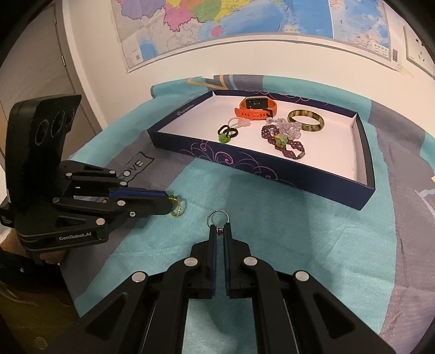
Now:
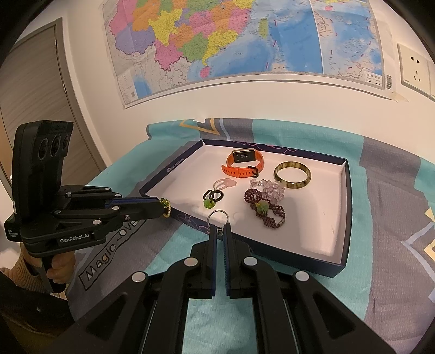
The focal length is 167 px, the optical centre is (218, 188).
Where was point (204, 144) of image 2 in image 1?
[214, 95]
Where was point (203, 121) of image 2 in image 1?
[212, 77]
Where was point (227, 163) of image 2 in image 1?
[241, 107]
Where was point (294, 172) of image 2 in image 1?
[308, 119]
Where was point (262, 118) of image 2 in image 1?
[272, 75]
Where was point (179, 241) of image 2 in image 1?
[191, 174]
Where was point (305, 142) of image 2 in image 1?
[315, 99]
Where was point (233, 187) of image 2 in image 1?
[247, 127]
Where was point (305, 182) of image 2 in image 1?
[319, 126]
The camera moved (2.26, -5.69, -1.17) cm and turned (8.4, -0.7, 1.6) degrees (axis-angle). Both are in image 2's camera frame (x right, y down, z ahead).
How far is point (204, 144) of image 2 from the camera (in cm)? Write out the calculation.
Match in image 1: (214, 95)
Lens distortion: too large to triangulate
Estimated depth ~ 36.6 cm
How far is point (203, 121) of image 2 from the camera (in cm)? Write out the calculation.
Match in image 1: (212, 77)
Lens distortion: too large to triangulate
Estimated depth ~ 44.0 cm
